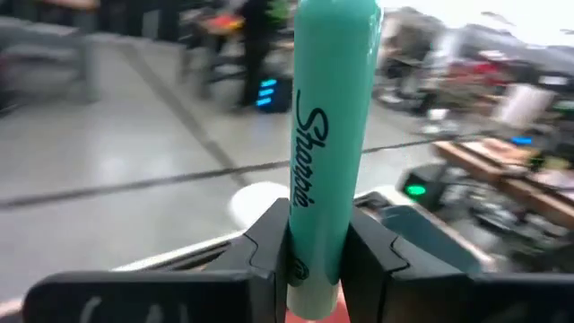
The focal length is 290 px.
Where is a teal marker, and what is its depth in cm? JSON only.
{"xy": [325, 135], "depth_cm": 6.4}
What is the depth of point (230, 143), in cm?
259.9
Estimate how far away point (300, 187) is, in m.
0.072
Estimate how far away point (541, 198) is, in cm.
118.0
